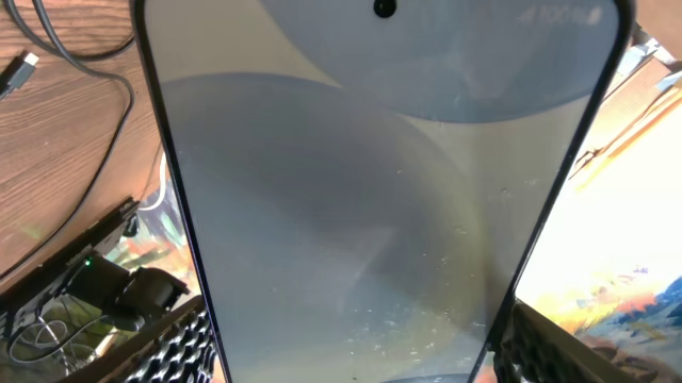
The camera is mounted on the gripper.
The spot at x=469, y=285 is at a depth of 8cm.
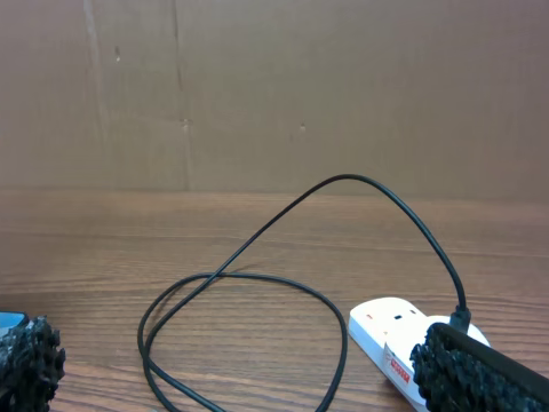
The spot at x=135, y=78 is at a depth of 57cm.
